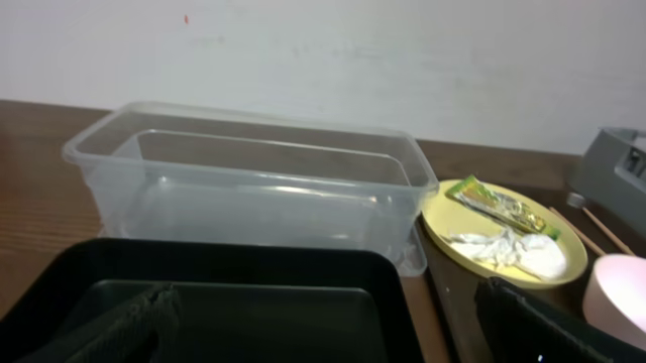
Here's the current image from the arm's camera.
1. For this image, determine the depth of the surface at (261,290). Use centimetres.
29.2 centimetres
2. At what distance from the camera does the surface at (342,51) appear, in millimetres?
550 millimetres
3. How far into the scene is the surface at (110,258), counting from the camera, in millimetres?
276 millimetres
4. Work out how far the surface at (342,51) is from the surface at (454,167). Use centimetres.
27.1 centimetres
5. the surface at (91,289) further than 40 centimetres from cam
No
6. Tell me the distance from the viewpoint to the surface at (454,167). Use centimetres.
55.2 centimetres
